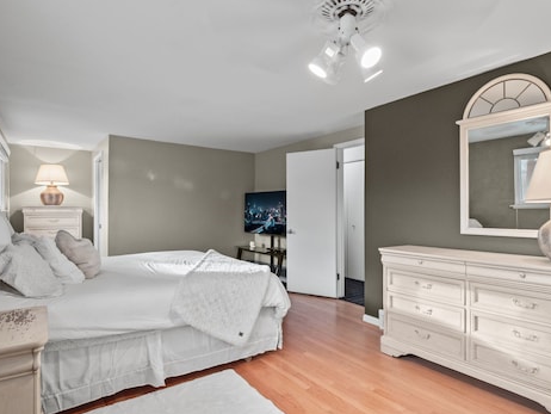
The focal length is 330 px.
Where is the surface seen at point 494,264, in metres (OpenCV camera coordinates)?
(1.41, 0.37, 2.05)

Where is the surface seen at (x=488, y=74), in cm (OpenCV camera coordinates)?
(170, -105, 255)

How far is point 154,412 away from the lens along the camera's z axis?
1970 millimetres

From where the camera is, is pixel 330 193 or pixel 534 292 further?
pixel 330 193

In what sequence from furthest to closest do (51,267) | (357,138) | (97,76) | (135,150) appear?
(135,150)
(357,138)
(97,76)
(51,267)

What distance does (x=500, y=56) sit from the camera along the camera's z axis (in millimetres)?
2289

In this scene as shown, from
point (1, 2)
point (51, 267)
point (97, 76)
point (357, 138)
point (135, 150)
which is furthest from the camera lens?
point (135, 150)

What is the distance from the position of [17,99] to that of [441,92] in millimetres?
4122

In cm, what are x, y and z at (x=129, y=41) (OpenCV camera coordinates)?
(-96, -109, 221)

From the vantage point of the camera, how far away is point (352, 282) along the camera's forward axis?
5.45m

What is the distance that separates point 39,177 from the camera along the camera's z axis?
5475 millimetres

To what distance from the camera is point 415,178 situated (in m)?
3.12

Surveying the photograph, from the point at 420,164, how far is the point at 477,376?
180 cm

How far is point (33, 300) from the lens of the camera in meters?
2.00

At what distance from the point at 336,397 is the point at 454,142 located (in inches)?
88.6

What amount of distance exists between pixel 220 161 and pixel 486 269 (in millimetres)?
4655

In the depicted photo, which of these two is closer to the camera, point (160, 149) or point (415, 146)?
point (415, 146)

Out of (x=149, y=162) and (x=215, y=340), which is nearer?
(x=215, y=340)

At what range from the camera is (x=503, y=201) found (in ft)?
8.07

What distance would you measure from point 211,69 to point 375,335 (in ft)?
9.19

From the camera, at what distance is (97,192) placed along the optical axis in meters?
5.88

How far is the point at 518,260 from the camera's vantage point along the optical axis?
2.07m

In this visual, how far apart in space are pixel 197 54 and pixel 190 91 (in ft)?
2.59
